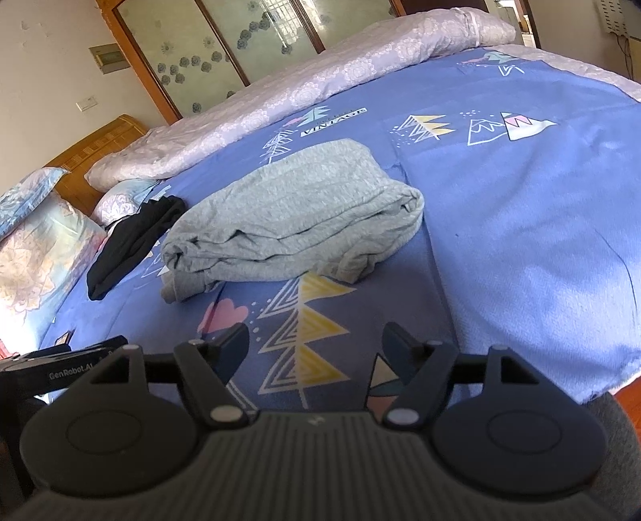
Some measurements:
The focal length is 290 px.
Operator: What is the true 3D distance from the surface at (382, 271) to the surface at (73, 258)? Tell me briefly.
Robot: Somewhere around 0.992m.
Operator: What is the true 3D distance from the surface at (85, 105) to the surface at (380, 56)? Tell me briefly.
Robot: Somewhere around 1.790m.
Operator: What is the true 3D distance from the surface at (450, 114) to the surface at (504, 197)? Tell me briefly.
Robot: Somewhere around 0.275m.
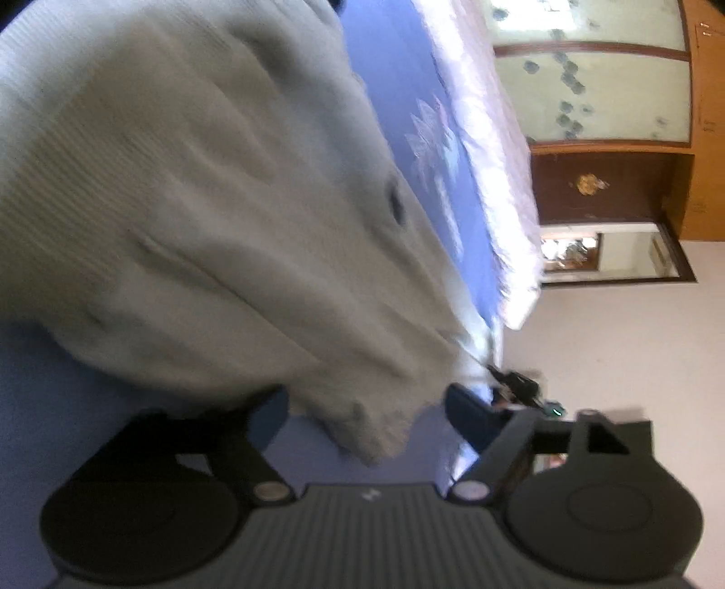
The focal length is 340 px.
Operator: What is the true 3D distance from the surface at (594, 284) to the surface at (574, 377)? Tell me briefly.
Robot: Somewhere around 0.740m.
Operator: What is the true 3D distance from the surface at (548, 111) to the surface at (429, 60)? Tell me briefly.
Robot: Somewhere around 1.653m.
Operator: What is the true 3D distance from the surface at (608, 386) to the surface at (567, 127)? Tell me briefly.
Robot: Somewhere around 1.600m.
